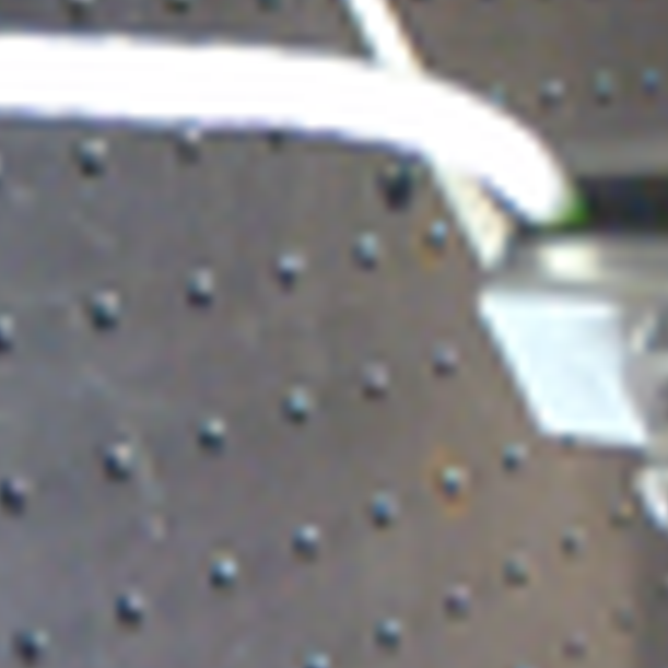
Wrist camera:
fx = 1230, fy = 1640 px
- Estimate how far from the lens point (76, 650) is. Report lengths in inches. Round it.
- approximately 10 in
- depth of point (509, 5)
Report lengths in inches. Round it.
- approximately 13 in
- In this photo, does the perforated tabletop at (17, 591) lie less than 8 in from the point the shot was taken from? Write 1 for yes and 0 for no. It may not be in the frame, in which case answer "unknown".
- 0
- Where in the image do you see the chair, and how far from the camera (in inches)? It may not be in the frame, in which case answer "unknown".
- unknown
